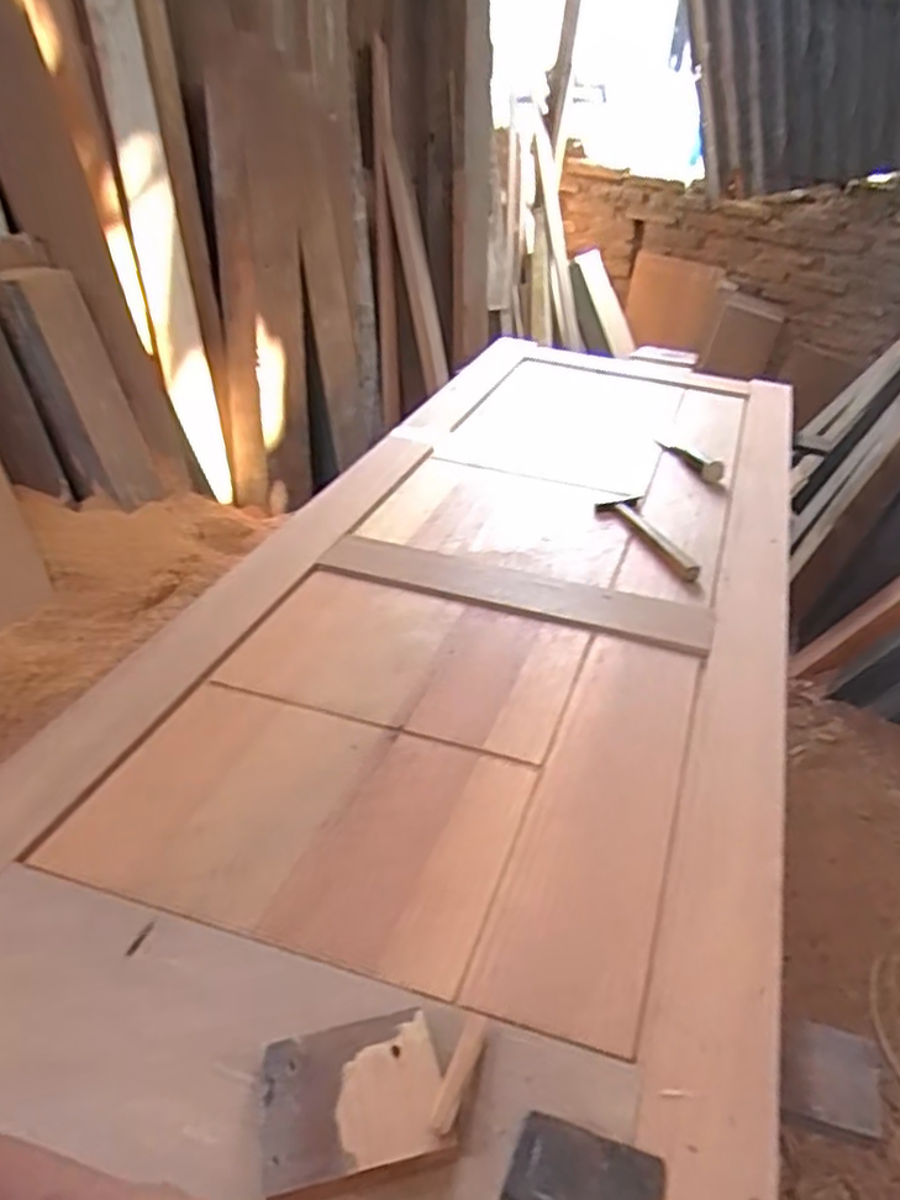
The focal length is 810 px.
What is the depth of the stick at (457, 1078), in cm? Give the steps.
Edge pixels: (479, 1018), (435, 1137)
Physical span ≈ 9.7 cm
Span in pixels = √((479 - 435)² + (1137 - 1018)²) = 127 px
Depth = focal length × physical span / span in pixels = 810 × 9.7 / 127 = 61.9 cm
